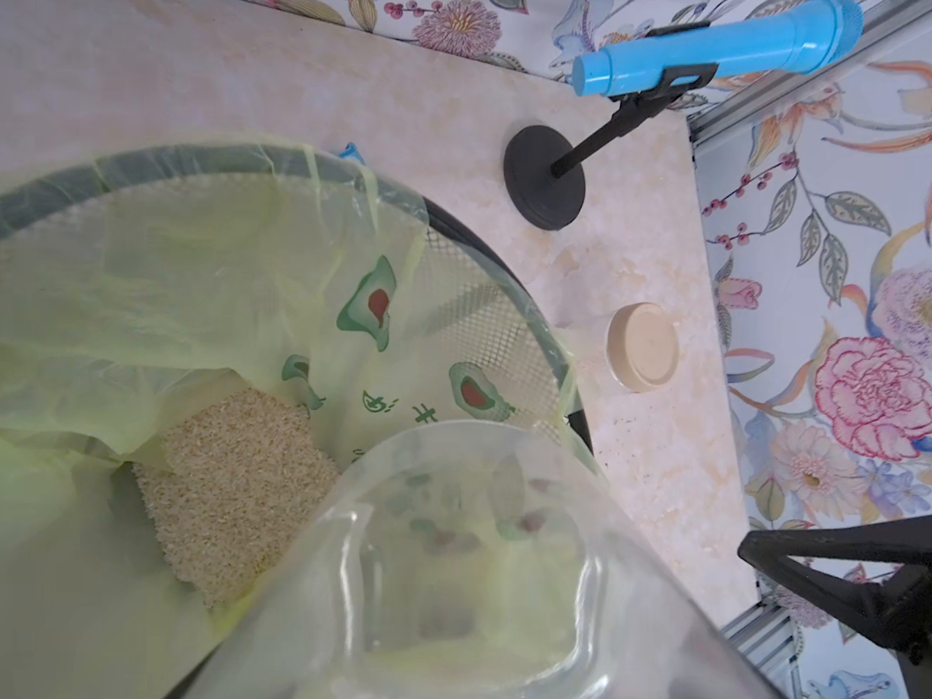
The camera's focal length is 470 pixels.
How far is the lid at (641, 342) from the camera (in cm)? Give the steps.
Actual size ≈ 7.9 cm
Edges: (636, 304), (648, 390)
Apparent size = sqrt((648 - 636)^2 + (390 - 304)^2) = 87 px
Distance = focal length * actual size / apparent size = 470 * 7.9 / 87 = 42.7 cm
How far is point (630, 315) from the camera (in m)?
0.45
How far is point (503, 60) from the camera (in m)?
0.53
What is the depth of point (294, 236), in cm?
16.9
